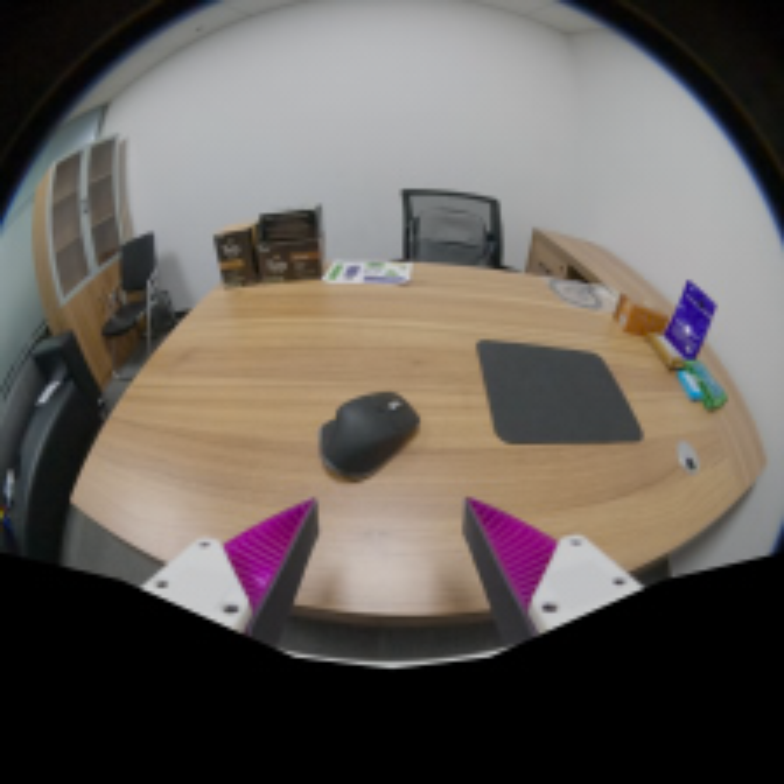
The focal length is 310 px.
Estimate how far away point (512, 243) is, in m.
1.646
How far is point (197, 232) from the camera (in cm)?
159.4
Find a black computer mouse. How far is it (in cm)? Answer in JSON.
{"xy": [365, 432], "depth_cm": 29.5}
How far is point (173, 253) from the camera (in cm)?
167.4
